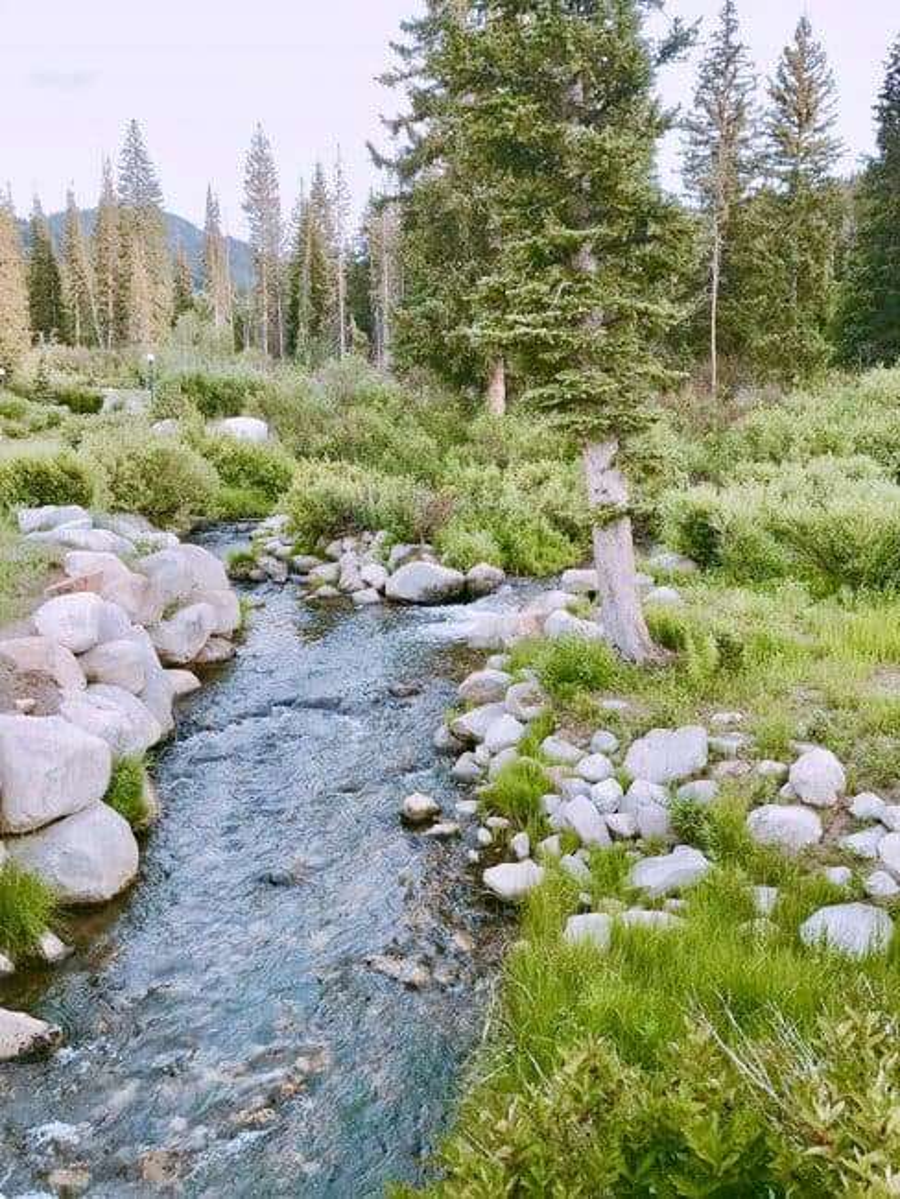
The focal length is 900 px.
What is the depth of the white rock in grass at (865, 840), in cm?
610.5
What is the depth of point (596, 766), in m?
7.520
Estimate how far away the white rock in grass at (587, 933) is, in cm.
547.9
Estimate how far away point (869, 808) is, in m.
6.400
